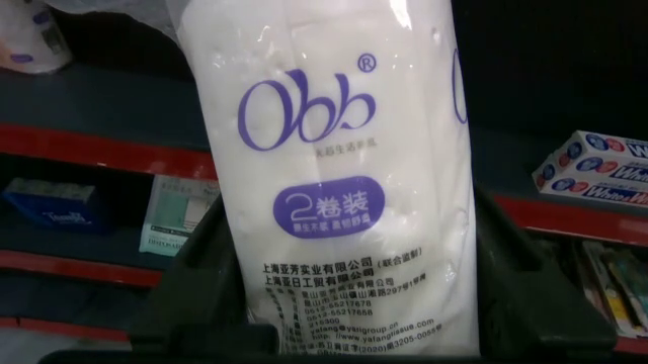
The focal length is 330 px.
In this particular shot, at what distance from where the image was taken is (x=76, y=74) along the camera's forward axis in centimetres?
49.2

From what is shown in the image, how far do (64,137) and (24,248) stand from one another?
0.523 m

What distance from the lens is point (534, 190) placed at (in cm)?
43.7

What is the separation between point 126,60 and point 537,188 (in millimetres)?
629

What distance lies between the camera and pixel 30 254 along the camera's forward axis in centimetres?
73.7

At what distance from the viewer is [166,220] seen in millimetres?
748

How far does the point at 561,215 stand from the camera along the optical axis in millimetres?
429

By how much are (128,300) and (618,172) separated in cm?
122.1

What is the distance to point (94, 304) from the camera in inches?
40.56

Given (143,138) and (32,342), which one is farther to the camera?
(32,342)

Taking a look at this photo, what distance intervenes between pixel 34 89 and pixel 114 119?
0.450 feet

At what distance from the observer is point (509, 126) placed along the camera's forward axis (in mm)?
521

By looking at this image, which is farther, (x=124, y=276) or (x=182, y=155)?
(x=124, y=276)

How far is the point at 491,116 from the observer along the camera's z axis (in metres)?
0.528

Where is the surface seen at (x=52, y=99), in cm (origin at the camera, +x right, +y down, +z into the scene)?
(-37.1, -12.1, 44.8)

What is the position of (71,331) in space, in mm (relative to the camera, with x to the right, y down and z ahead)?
(-778, 446, 1020)

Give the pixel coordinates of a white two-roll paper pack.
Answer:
(344, 152)

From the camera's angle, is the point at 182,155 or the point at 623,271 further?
the point at 623,271
